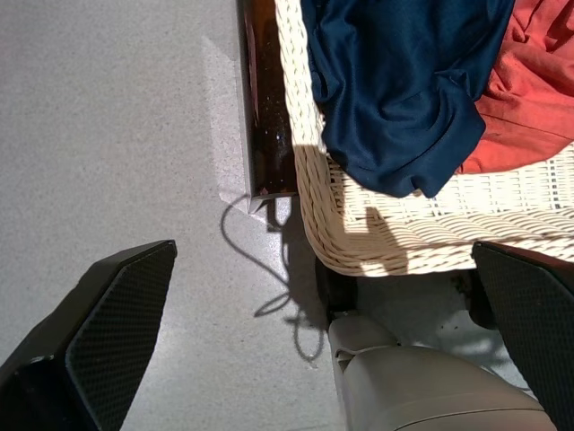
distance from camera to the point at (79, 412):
67 mm.
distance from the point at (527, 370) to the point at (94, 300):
100 mm.
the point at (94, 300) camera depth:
75 mm.
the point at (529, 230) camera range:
255 mm.
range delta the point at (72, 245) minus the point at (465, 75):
408 mm.
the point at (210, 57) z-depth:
631 mm.
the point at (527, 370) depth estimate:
82 mm.
